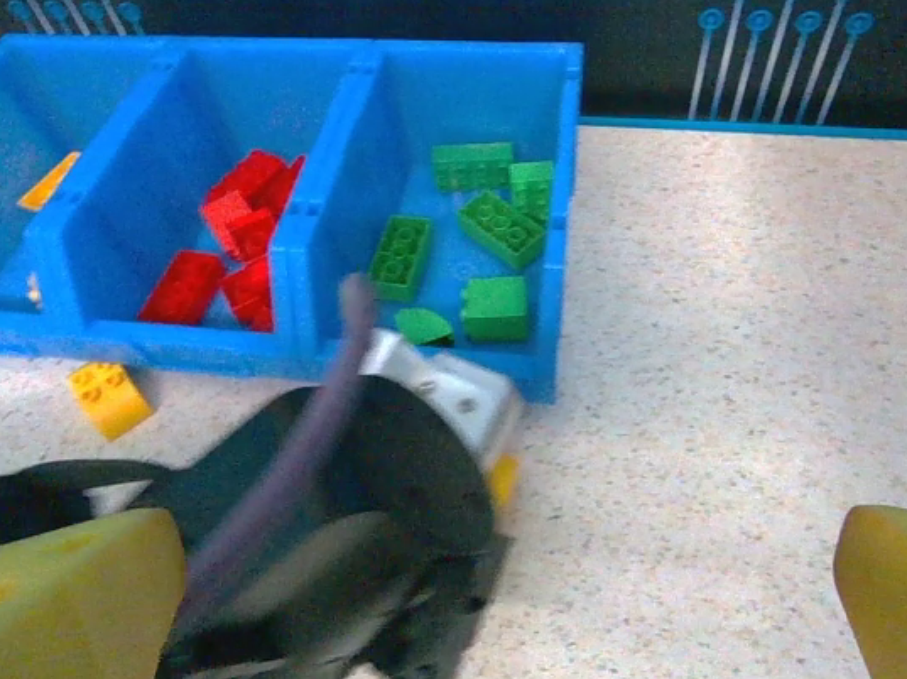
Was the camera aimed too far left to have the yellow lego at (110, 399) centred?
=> no
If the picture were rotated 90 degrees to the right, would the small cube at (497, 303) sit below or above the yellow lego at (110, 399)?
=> below
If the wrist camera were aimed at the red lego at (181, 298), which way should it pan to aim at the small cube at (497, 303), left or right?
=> right
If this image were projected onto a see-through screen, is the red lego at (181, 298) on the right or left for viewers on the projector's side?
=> left
